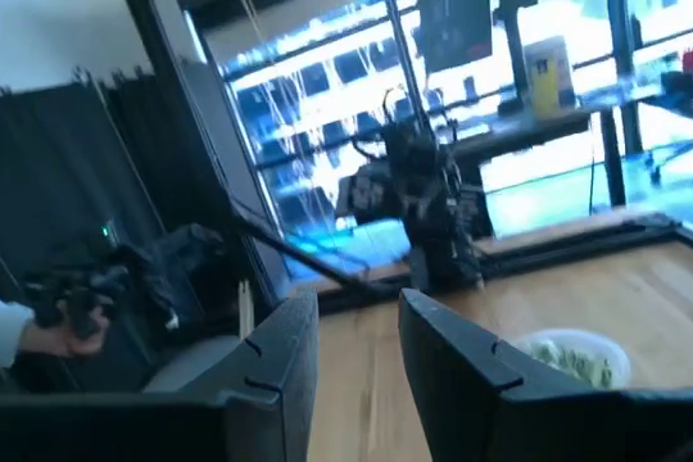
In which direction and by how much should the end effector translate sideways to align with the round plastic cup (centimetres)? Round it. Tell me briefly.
About 24 cm to the right.

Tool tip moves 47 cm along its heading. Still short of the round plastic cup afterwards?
Nope

